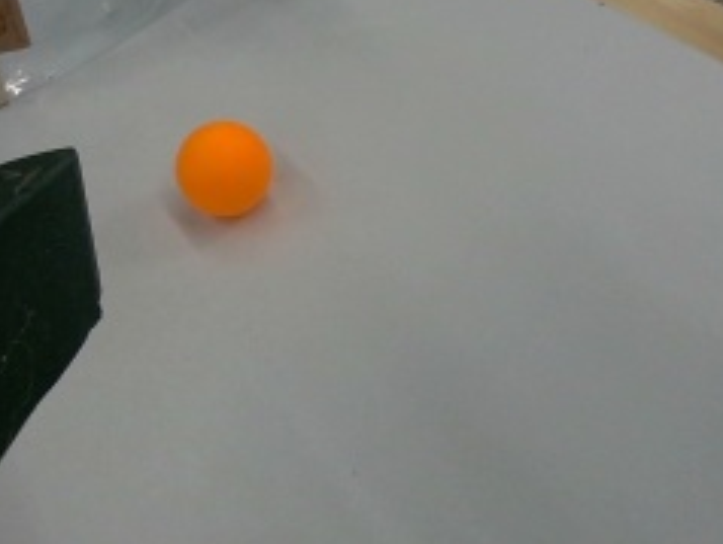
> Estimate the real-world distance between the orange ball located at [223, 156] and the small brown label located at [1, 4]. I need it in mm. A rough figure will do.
145 millimeters
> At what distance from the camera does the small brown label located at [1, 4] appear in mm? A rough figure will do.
312 millimeters
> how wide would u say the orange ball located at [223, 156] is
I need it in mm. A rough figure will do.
38 millimeters
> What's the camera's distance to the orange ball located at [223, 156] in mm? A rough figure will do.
266 millimeters
